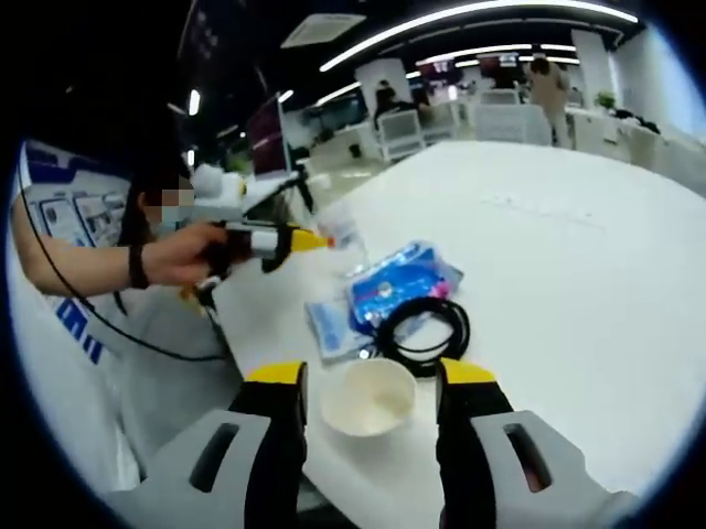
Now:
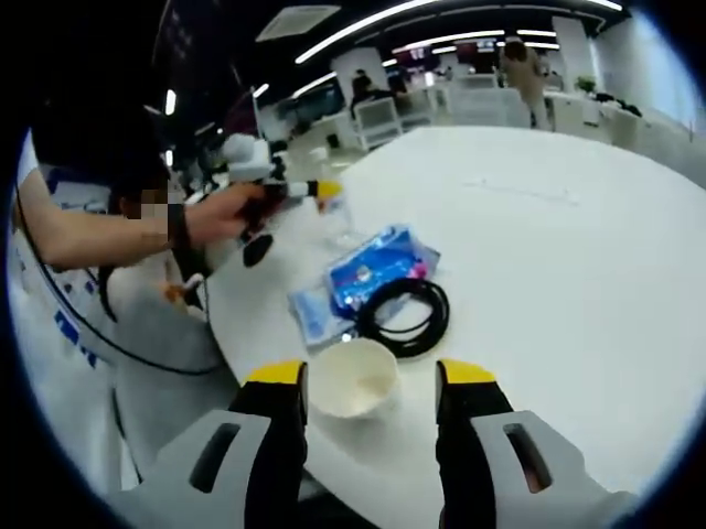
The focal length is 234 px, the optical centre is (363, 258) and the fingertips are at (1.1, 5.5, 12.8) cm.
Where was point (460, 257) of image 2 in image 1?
[481, 276]
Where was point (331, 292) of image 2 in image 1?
[351, 306]
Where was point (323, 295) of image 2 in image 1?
[343, 309]
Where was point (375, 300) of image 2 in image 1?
[395, 317]
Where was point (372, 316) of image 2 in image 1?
[391, 334]
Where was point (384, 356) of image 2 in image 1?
[401, 375]
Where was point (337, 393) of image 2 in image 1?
[350, 410]
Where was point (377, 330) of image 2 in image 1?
[396, 348]
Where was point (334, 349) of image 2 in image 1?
[350, 365]
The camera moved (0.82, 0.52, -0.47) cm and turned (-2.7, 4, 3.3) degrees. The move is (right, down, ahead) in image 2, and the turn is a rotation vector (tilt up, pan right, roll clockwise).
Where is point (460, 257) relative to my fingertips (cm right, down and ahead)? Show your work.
Same point in image 1: (481, 276)
Lens distortion: small
With the camera's turn undone = (481, 276) rotated by (2.7, -4, -3.3) degrees = (461, 258)
Disparity in x = 461 - 460 = 1 px, too small to triangulate
Depth by eye: about 31.9 cm
Right of the camera: about 14.0 cm
Down from the camera: about -0.2 cm
Offset = (right, down, depth) - fingertips = (14.0, -0.2, 31.9) - (1.1, 5.5, 12.8) = (12.9, -5.7, 19.1) cm
Between the fingers? no
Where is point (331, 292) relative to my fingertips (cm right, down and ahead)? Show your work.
Same point in image 1: (351, 306)
Lens distortion: small
With the camera's turn undone = (351, 306) rotated by (2.7, -4, -3.3) degrees = (337, 296)
Disparity in x = 337 - 331 = 6 px, too small to triangulate
Depth by eye: about 30.7 cm
Right of the camera = (x - centre x) * depth / focal length = (331 - 363) * 30.7 / 234 = -4.2 cm
Down from the camera = (y - centre y) * depth / focal length = (292 - 258) * 30.7 / 234 = 4.5 cm
Offset = (right, down, depth) - fingertips = (-4.2, 4.5, 30.7) - (1.1, 5.5, 12.8) = (-5.3, -1.0, 17.9) cm
Between the fingers? no
